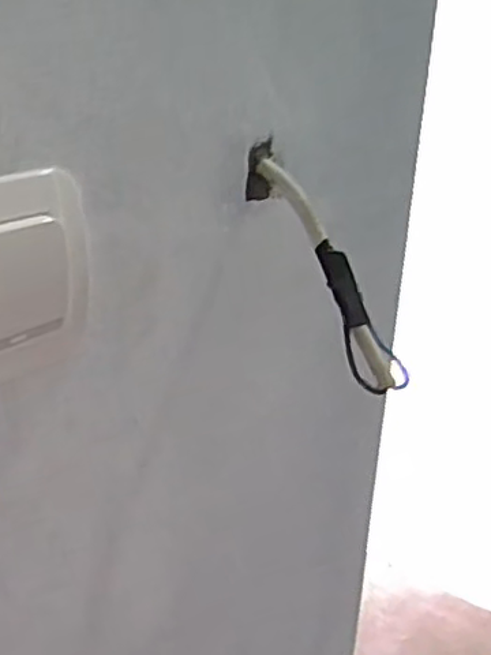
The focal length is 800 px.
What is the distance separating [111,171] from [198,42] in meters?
0.074

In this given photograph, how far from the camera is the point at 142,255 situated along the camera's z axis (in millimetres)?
360

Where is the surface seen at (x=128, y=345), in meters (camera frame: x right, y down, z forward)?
(-0.054, 0.008, 0.369)

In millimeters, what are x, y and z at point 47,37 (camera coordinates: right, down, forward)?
(-72, -106, 292)

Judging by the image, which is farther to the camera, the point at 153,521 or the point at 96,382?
the point at 153,521

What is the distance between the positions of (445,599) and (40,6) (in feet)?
8.265

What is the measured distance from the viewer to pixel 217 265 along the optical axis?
0.405 metres

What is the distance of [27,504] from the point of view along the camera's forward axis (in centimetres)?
34.6

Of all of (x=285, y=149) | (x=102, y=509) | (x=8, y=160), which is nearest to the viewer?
(x=8, y=160)

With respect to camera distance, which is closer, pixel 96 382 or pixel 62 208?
pixel 62 208

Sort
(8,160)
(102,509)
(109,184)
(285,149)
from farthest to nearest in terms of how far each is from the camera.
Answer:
(285,149) → (102,509) → (109,184) → (8,160)

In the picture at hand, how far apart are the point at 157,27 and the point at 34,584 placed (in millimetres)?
249

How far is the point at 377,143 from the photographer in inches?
19.77

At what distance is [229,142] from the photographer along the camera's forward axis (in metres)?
0.393

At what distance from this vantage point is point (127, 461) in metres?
0.391

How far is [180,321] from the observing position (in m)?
0.395

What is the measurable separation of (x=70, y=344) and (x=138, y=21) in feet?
0.442

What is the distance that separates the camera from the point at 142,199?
351mm

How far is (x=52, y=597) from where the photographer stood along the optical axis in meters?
0.374

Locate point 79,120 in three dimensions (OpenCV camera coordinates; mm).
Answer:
(-65, -81, 314)

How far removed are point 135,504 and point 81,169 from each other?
0.176 m

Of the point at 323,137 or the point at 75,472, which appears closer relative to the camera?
the point at 75,472

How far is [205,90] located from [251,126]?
4.0cm
